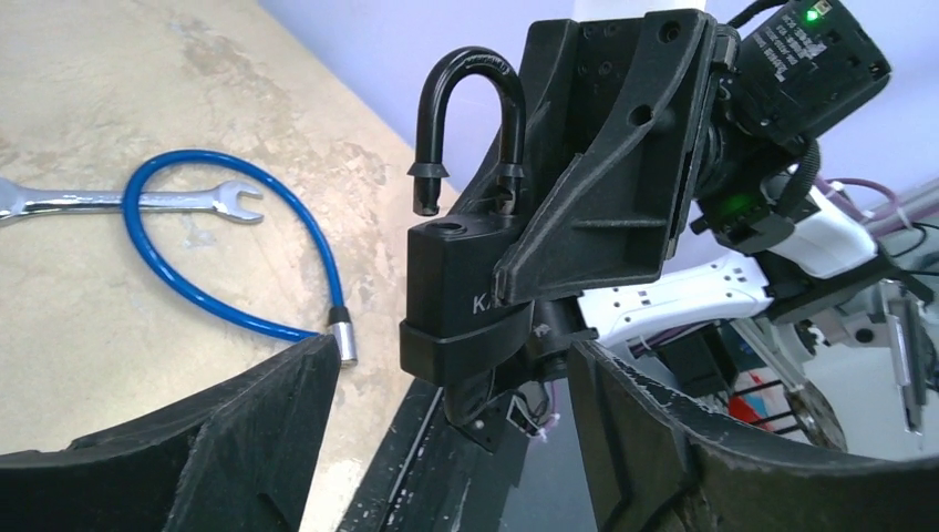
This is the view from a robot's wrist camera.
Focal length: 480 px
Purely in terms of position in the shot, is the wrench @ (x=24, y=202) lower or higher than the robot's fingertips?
Higher.
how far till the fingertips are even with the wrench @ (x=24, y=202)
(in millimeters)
191 millimeters.
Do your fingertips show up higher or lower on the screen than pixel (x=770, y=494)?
Higher.
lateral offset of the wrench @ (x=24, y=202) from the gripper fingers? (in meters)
Left: 0.327 meters.
